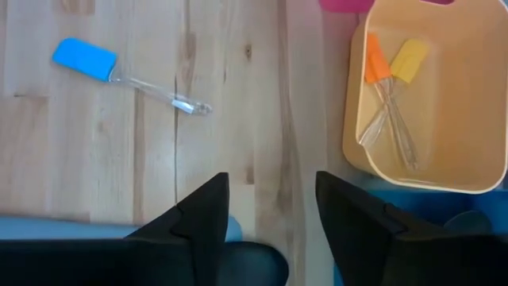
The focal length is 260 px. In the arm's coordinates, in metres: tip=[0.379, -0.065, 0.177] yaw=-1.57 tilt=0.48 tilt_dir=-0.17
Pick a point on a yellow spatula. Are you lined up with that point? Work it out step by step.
Yellow spatula: at (409, 61)
Spot straight below the gripper: (247, 177)
Offset right in the image ≈ 0.200 m
Offset up in the image ≈ 0.142 m
Image right, in the arm's axes = (cos(yaw), sin(yaw)) = (cos(-1.57), sin(-1.57)) = (0.001, -1.000)
Image up, in the arm's axes = (-sin(yaw), cos(yaw)) = (1.000, 0.001)
Move = offset right × image right + offset up × image up = 0.200 × (0.001, -1.000) + 0.142 × (1.000, 0.001) = (0.142, -0.200) m
Goal = tip + move = (0.379, -0.065) + (0.142, -0.200) = (0.521, -0.265) m
Length of the move = √(0.142² + (-0.200)²) = 0.245 m
Lined up (within 0.02 m)? 0.245 ≥ 0.02, so no
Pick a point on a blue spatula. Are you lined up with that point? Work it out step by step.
Blue spatula: at (86, 59)
Spot straight below the gripper: (247, 177)
Offset right in the image ≈ -0.175 m
Offset up in the image ≈ 0.125 m
Image right, in the arm's axes = (cos(yaw), sin(yaw)) = (cos(-1.57), sin(-1.57)) = (0.001, -1.000)
Image up, in the arm's axes = (-sin(yaw), cos(yaw)) = (1.000, 0.001)
Move = offset right × image right + offset up × image up = -0.175 × (0.001, -1.000) + 0.125 × (1.000, 0.001) = (0.125, 0.175) m
Goal = tip + move = (0.379, -0.065) + (0.125, 0.175) = (0.504, 0.110) m
Length of the move = √(0.125² + 0.175²) = 0.215 m
Lined up (within 0.02 m)? 0.215 ≥ 0.02, so no
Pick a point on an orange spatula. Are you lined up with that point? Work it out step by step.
Orange spatula: at (375, 67)
Spot straight below the gripper: (247, 177)
Offset right in the image ≈ 0.154 m
Offset up in the image ≈ 0.131 m
Image right, in the arm's axes = (cos(yaw), sin(yaw)) = (cos(-1.57), sin(-1.57)) = (0.001, -1.000)
Image up, in the arm's axes = (-sin(yaw), cos(yaw)) = (1.000, 0.001)
Move = offset right × image right + offset up × image up = 0.154 × (0.001, -1.000) + 0.131 × (1.000, 0.001) = (0.131, -0.154) m
Goal = tip + move = (0.379, -0.065) + (0.131, -0.154) = (0.510, -0.219) m
Length of the move = √(0.131² + (-0.154)²) = 0.202 m
Lined up (within 0.02 m)? 0.202 ≥ 0.02, so no
